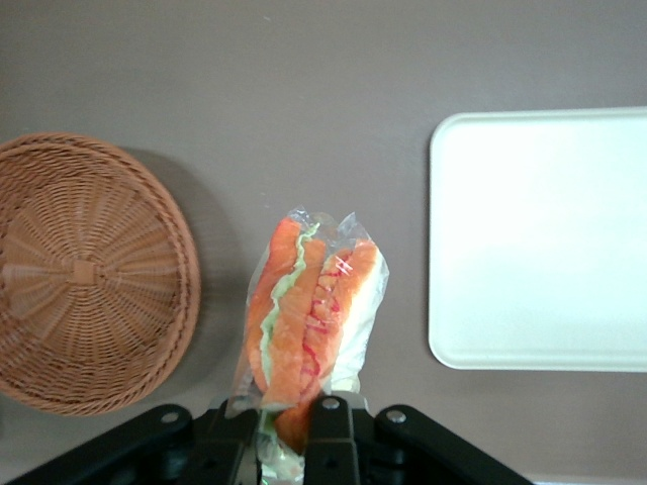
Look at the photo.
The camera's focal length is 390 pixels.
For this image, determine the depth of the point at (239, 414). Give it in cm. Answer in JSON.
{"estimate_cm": 11.1}
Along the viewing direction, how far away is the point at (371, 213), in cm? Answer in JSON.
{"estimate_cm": 42.1}
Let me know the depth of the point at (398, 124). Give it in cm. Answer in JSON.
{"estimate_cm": 41.1}
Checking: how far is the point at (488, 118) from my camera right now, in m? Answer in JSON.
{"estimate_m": 0.398}
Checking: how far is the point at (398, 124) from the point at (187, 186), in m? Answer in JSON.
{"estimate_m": 0.239}
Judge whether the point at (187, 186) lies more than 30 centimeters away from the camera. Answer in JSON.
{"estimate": true}
